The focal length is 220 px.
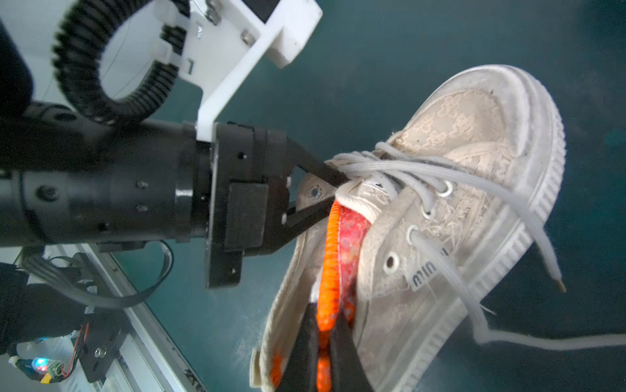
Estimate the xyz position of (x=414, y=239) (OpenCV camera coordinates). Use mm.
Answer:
(50, 22, 111)

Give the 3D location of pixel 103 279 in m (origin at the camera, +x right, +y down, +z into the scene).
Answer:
(-0.308, 0.117, 0.318)

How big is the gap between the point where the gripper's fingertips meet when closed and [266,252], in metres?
0.047

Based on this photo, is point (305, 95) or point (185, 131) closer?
point (185, 131)

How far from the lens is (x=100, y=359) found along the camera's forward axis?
0.268 meters

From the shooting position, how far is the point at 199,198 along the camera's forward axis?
0.357ft

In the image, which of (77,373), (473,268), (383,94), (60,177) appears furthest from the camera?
(77,373)

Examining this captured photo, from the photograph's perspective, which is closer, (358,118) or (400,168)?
(400,168)

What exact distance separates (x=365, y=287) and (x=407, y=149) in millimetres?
108

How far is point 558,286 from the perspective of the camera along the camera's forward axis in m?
0.151

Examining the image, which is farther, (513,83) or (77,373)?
(77,373)

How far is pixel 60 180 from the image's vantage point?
8.5cm

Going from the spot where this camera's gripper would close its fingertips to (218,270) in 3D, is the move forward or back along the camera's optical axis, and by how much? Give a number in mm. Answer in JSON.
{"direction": "forward", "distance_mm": 18}

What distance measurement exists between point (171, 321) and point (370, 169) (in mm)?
286

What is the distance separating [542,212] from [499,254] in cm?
2.8

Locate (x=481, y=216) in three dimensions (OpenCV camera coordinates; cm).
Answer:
(8.4, 1.1, 11.1)

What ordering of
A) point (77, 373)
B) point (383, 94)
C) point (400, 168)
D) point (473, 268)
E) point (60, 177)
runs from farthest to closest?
point (77, 373), point (383, 94), point (400, 168), point (473, 268), point (60, 177)

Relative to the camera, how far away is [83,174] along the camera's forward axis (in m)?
0.087

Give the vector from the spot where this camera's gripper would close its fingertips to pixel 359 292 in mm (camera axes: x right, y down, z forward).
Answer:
(16, -8, 8)

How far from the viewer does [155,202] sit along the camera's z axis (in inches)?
3.92

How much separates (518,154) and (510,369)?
136 millimetres

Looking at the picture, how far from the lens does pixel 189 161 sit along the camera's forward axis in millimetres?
102

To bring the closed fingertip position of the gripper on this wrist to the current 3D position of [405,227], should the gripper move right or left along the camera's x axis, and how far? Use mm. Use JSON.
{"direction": "right", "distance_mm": 42}

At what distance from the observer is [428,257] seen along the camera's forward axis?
0.109 m

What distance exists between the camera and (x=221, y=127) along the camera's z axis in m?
0.100

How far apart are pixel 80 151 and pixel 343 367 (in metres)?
0.120

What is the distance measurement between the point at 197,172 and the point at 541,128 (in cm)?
17.8
